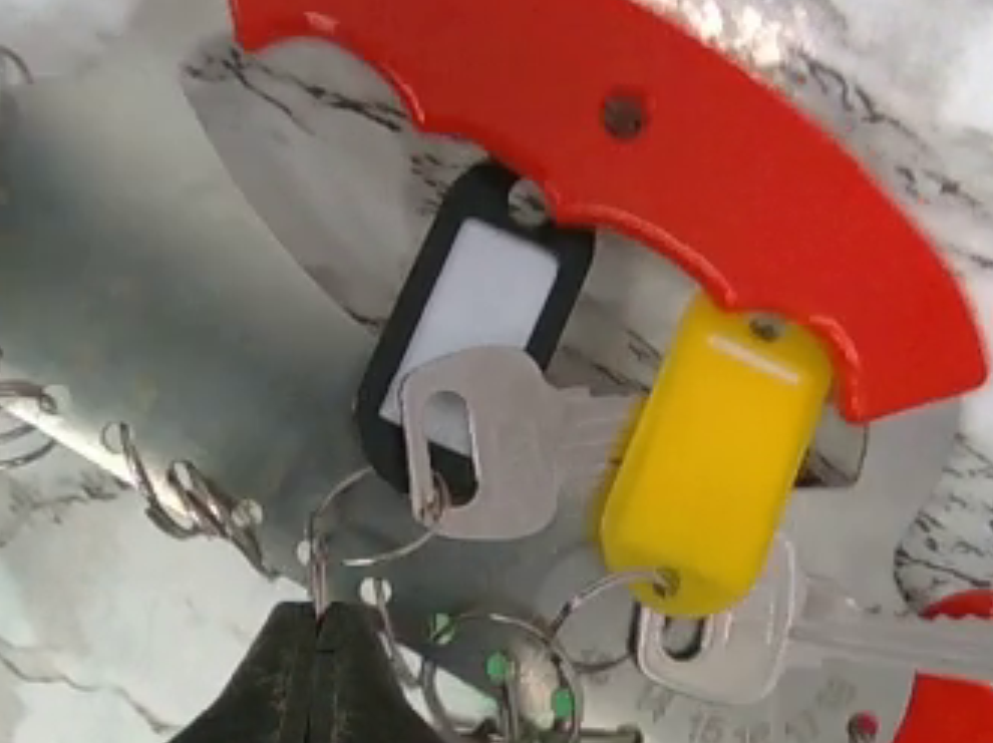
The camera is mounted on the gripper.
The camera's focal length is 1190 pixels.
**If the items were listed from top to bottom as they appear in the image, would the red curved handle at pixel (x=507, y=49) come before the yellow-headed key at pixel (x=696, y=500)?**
yes

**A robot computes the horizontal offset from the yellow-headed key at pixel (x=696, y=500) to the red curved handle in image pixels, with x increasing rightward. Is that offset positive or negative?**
negative

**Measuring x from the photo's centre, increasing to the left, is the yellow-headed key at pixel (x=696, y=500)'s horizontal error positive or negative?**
negative

